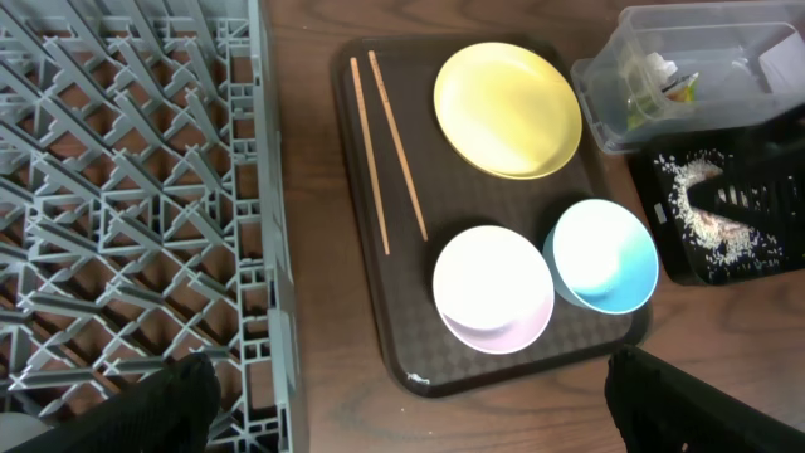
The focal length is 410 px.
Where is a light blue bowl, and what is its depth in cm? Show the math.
Position in the image: (599, 253)
Endpoints: (546, 240), (658, 271)
Size in the image = sqrt((658 - 546)^2 + (271 - 240)^2) = 116 px
Actual size: about 12.2 cm
Depth = focal length * actual size / size in the image = 410 * 12.2 / 116 = 43.1 cm
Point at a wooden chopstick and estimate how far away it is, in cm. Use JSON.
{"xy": [372, 58], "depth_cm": 48.5}
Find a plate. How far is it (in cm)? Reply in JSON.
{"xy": [505, 98], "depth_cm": 50.2}
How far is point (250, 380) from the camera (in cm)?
35.9
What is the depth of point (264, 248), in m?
0.31
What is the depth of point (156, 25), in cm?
43.9
